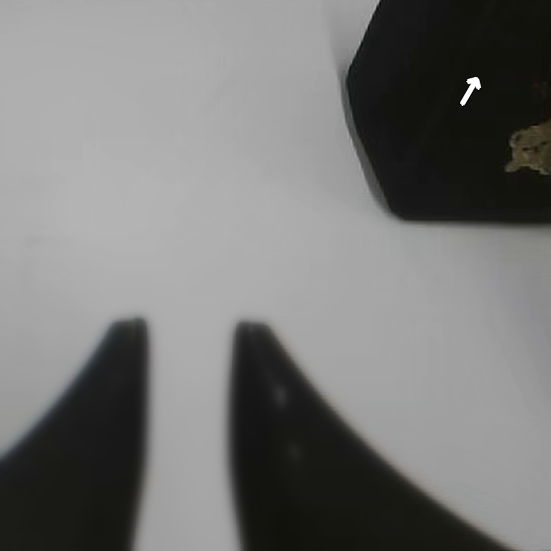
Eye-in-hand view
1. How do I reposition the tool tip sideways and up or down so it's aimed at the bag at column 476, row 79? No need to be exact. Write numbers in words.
Right fourteen centimetres and up zero centimetres.
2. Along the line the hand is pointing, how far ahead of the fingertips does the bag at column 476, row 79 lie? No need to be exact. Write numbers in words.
Twenty-four centimetres.
